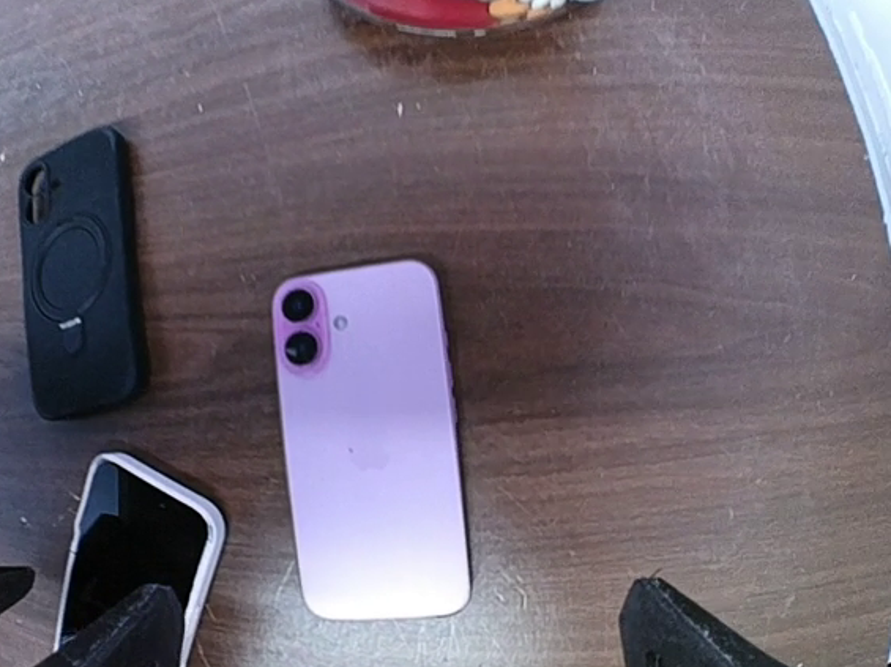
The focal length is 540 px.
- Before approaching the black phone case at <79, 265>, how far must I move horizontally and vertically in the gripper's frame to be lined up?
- left by 6.3 inches, up by 1.0 inches
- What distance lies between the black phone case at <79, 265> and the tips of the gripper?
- 9.2 inches
